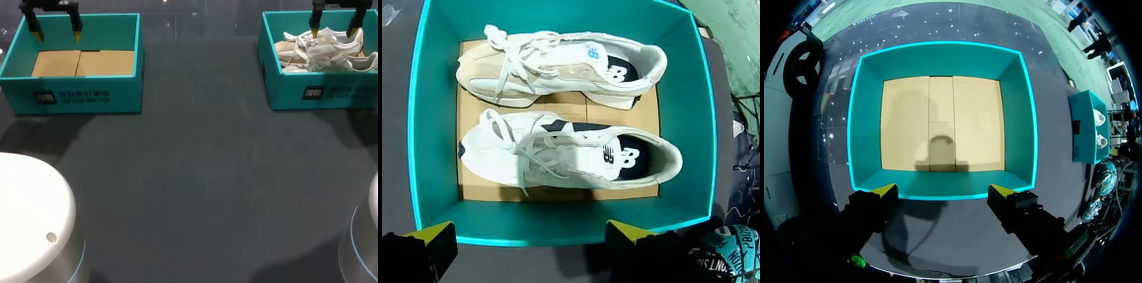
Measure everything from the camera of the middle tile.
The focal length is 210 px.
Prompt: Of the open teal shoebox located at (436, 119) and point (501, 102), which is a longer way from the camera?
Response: I'd go with point (501, 102).

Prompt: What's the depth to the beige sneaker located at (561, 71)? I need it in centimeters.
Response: Maybe 22.6 cm.

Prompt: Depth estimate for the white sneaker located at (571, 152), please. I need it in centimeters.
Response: The white sneaker located at (571, 152) sits about 23.8 cm away.

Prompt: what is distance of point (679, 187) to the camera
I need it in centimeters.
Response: Somewhere near 30.6 cm.

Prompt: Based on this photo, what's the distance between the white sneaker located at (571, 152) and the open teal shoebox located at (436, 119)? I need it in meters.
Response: roughly 0.171 m

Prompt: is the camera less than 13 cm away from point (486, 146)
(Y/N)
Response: N

